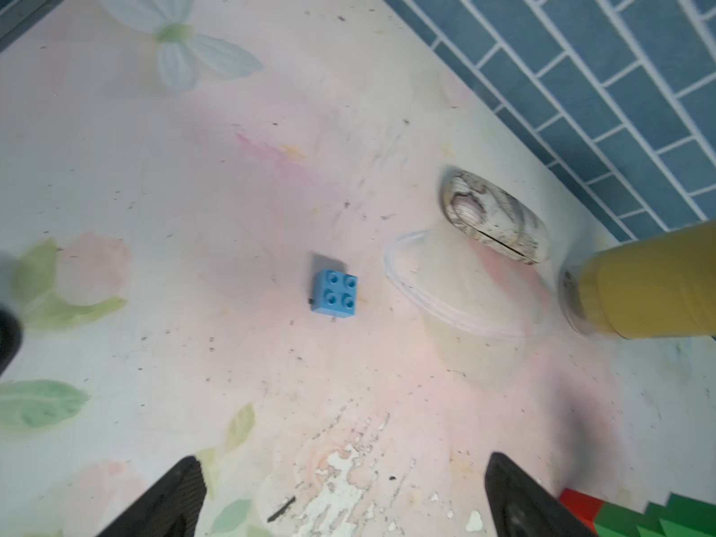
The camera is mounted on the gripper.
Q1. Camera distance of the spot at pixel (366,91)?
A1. 344 mm or so.

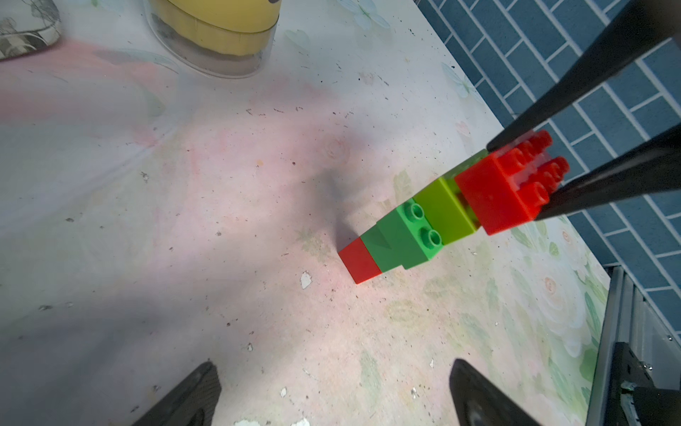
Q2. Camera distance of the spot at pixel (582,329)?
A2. 354 mm or so.

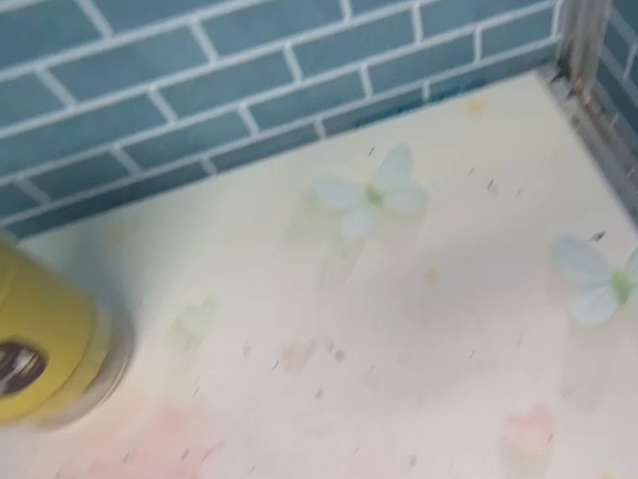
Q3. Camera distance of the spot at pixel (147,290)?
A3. 479 mm or so.

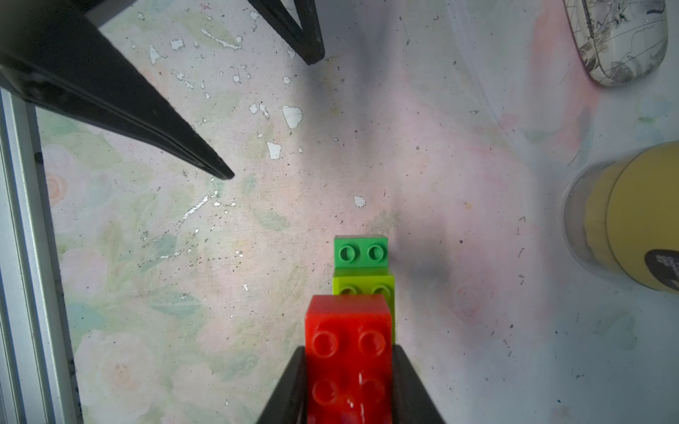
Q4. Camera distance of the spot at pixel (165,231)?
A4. 237 mm or so.

